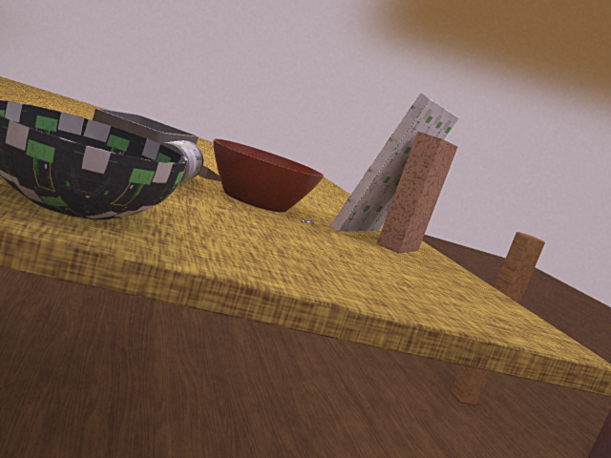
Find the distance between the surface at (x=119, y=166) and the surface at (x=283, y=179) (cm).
36 cm
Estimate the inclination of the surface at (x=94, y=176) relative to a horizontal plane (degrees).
77°
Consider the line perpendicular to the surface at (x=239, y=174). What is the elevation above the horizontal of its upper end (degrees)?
28°
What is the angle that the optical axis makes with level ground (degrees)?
10°
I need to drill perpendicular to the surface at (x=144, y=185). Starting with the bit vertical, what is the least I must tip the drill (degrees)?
76°
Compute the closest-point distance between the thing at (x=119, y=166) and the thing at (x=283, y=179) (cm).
20 cm
